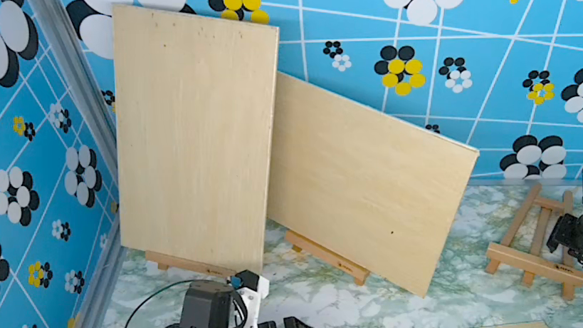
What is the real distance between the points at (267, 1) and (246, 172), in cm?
31.0
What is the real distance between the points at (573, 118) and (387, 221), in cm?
51.3
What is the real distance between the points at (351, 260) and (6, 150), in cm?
62.5
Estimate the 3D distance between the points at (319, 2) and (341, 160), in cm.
28.7
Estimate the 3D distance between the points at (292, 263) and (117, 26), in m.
0.534
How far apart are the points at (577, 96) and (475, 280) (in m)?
0.442
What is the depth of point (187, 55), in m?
0.871
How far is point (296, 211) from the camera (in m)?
1.039
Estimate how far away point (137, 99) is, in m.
0.924
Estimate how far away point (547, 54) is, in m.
1.022
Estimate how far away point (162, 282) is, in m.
1.058
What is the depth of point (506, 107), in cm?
111.9
